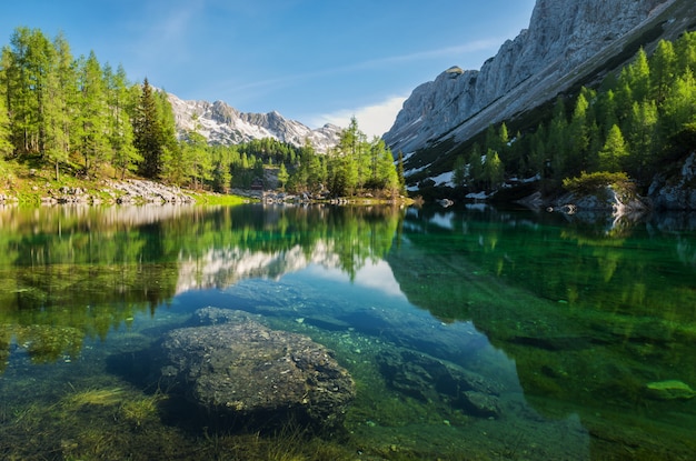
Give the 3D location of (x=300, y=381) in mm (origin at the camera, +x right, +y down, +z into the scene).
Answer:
(-883, 2826, 6910)

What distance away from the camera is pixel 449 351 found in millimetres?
8711

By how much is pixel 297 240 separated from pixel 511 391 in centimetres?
2074

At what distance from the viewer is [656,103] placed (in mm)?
72000

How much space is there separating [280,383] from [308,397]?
69cm

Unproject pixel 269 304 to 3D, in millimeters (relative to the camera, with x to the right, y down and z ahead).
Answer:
(-2584, 2455, 12188)

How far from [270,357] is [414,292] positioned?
720 cm

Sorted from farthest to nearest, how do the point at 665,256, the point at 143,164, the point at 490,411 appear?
the point at 143,164 → the point at 665,256 → the point at 490,411

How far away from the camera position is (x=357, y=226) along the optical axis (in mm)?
36594

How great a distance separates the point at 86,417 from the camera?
18.5 feet

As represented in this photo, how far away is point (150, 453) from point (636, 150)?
80.4 meters

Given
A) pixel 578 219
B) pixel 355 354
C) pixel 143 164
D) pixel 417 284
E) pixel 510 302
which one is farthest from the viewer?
pixel 143 164

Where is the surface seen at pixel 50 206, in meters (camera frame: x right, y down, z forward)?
(-37.88, -3.12, 47.09)

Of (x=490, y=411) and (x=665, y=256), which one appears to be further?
(x=665, y=256)

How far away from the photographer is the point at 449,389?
696 cm

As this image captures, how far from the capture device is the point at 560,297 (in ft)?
42.4

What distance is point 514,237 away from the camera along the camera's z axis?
96.1 ft

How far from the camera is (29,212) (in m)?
36.8

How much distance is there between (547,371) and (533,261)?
43.5ft

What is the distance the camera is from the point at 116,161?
2571 inches

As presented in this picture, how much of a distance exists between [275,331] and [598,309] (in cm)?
995

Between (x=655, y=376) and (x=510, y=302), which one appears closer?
(x=655, y=376)

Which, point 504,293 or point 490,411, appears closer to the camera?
point 490,411
